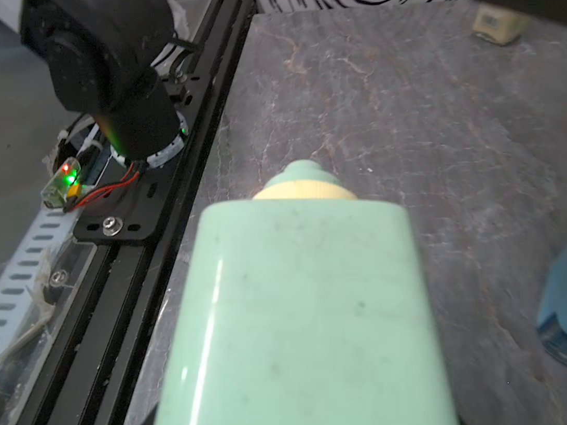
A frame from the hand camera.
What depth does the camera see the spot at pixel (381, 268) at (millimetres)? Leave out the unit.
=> 68
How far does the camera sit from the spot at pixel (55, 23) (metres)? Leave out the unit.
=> 0.215
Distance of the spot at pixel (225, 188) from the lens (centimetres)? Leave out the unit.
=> 30.3
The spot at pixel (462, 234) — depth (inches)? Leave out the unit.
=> 9.7
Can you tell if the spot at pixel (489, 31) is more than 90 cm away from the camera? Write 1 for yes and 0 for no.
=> 0
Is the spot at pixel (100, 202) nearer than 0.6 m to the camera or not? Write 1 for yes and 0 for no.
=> 1
